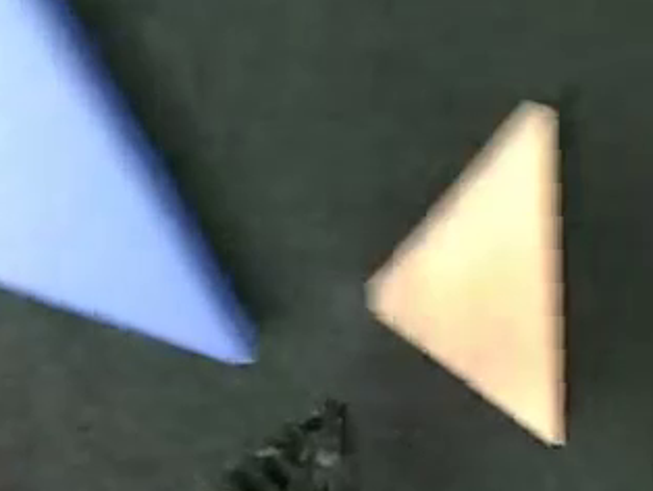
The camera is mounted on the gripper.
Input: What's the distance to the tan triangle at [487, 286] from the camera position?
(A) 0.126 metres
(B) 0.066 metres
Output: A
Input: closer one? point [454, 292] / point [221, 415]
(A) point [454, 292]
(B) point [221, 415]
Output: A
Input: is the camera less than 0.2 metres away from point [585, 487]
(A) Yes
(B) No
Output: A
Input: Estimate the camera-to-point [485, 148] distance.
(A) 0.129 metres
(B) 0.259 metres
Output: A
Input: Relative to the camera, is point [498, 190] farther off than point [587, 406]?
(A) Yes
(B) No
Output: B
